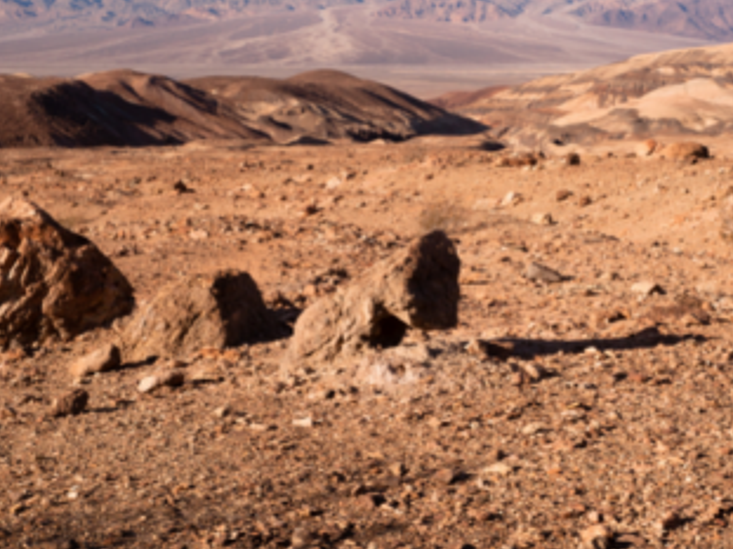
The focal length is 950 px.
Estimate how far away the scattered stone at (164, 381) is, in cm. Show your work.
Edges: (137, 385), (185, 376)
Physical size ≈ 37.4 cm
Apparent size = sqrt((185 - 137)^2 + (385 - 376)^2) = 49 px
Distance = focal length * physical size / apparent size = 950 * 37.4 / 49 = 725.1 cm
